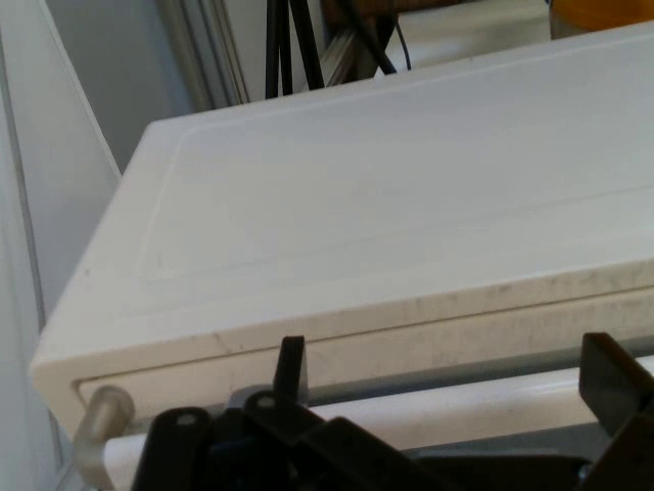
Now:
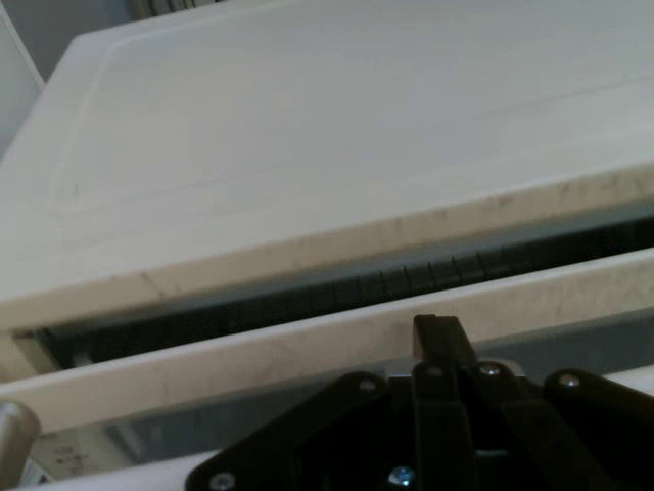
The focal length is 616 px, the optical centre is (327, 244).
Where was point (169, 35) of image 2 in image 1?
[233, 125]
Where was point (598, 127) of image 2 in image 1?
[583, 230]
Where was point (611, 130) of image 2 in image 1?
[594, 233]
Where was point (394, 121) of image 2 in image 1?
[419, 215]
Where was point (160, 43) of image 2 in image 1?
[226, 133]
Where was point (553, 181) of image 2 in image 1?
[543, 274]
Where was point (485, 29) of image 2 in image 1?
[500, 136]
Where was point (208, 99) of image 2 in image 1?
[267, 187]
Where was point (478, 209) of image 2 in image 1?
[483, 294]
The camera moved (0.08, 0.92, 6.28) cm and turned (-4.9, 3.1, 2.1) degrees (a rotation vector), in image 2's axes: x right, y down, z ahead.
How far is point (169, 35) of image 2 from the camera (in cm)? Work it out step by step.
In image 1: (233, 125)
Lens distortion: small
With the camera's turn undone = (233, 125) rotated by (4.9, -3.1, -2.1) degrees = (191, 72)
Shift in y = 72 - 35 = 37 px
Pixels from centre = 72 - 244 = -172 px
Depth = (focal length * move down - pixels from centre * move ahead) / shift = (616 * 0.92 - (-172) * 6.28) / 37 = (566.72 - (-1080.16)) / 37 = 1646.88 / 37 = 44.5 cm
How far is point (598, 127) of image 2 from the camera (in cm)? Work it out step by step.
In image 1: (583, 230)
Lens distortion: small
With the camera's turn undone = (583, 230) rotated by (4.9, -3.1, -2.1) degrees = (545, 169)
Shift in x = 545 - 598 = -53 px
Pixels from centre = 545 - 327 = 218 px
Depth = (focal length * move right - pixels from centre * move ahead) / shift = (616 * 0.08 - 218 * 6.28) / (-53) = (49.28 - 1369.04) / (-53) = -1319.76 / (-53) = 24.9 cm
